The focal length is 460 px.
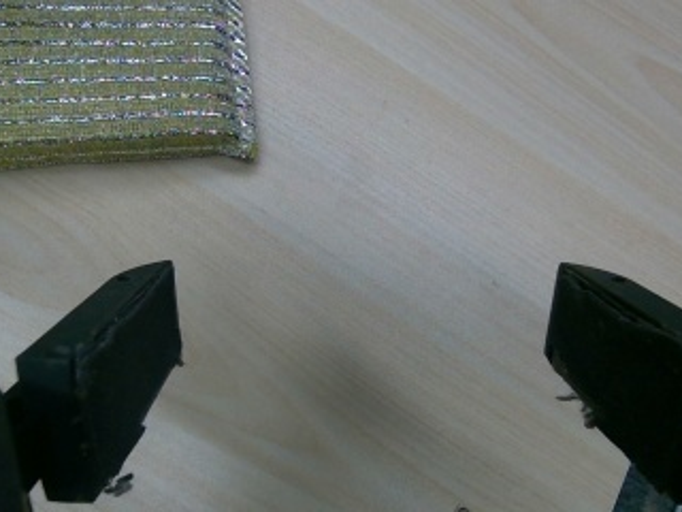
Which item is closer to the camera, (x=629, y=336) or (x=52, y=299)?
(x=629, y=336)

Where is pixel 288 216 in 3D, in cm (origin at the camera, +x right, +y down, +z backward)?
(-1.7, -1.3, -15.2)

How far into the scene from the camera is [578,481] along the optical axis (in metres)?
0.148

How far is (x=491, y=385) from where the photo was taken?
0.493ft

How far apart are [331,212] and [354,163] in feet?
0.065

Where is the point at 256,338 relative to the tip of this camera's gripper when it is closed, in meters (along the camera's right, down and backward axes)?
(-0.030, 0.019, -0.029)

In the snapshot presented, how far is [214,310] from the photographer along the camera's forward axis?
0.142m

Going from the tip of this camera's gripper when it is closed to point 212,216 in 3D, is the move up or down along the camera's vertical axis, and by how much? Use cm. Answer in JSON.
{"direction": "up", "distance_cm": 1.9}

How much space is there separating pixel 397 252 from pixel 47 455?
114 mm

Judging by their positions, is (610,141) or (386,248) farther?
(610,141)

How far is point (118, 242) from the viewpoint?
141mm

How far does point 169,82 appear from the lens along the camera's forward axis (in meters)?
0.147

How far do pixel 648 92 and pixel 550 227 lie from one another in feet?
0.252

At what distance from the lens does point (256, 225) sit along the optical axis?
0.492 feet

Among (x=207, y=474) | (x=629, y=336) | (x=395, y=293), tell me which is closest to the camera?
(x=629, y=336)

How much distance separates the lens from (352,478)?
0.450ft

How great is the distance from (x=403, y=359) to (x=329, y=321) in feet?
0.087

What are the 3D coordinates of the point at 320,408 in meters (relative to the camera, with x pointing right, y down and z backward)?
(-0.006, 0.046, -0.140)

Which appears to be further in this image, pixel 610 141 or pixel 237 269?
pixel 610 141

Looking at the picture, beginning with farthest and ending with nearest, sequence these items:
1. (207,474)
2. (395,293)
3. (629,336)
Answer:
(395,293) → (207,474) → (629,336)

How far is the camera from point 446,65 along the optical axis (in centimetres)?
17.6

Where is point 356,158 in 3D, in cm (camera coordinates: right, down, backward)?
(0.5, -3.4, -16.1)

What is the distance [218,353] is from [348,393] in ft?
0.136

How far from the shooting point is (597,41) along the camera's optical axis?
19.1 centimetres

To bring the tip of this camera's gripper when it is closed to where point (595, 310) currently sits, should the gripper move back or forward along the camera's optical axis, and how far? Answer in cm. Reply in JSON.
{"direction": "back", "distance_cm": 3.3}

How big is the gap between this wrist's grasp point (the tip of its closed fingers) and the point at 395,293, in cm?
4.2

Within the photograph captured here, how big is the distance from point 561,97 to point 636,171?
0.131 feet
